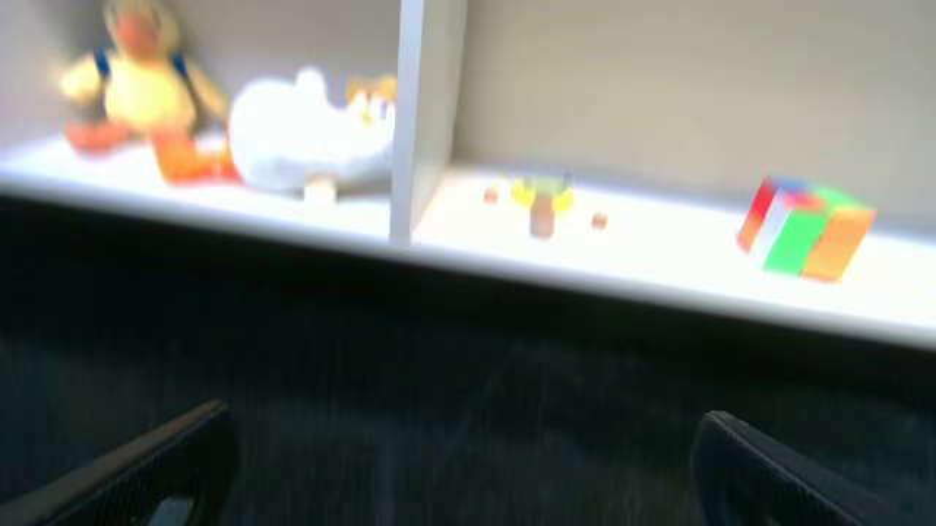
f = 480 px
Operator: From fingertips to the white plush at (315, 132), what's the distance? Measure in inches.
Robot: roughly 10 inches
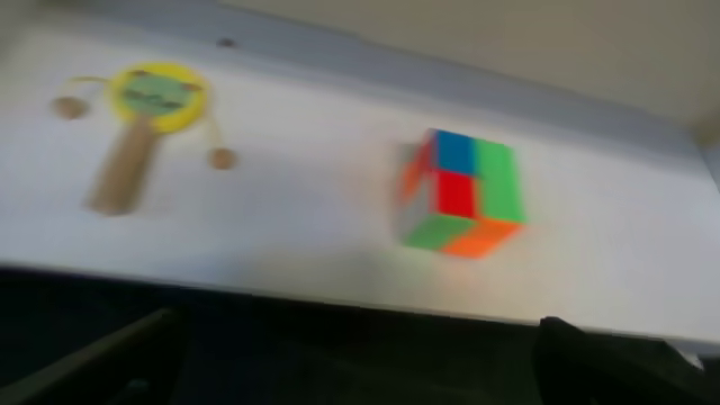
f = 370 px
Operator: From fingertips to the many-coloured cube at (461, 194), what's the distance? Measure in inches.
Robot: roughly 4 inches
